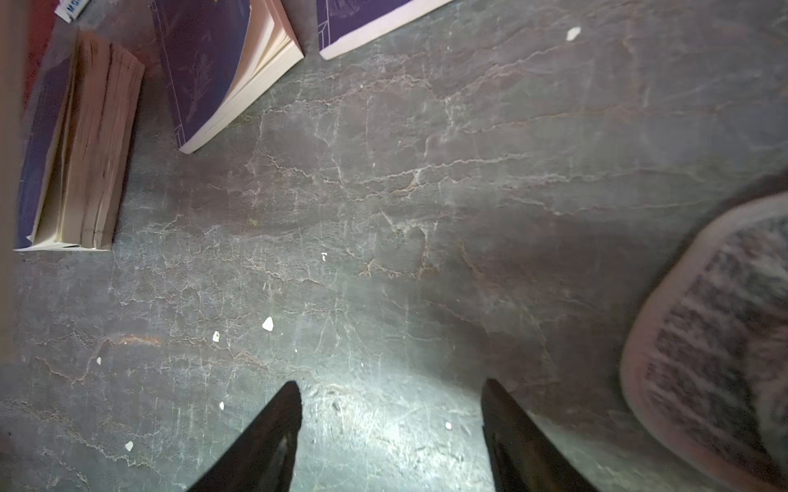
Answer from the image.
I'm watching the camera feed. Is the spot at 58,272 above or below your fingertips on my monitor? above
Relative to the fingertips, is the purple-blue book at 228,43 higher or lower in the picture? higher
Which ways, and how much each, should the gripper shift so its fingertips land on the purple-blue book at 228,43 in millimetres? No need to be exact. left: 124 mm; up: 121 mm; forward: 187 mm
